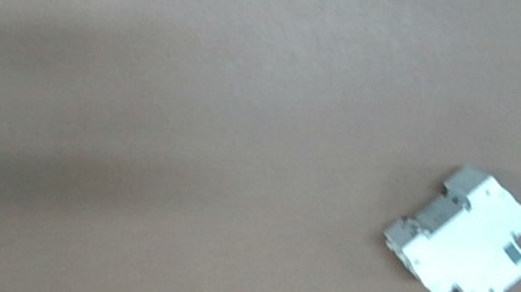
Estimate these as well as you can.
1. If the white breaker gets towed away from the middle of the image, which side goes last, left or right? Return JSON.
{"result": "left"}
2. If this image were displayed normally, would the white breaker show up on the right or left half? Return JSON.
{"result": "right"}
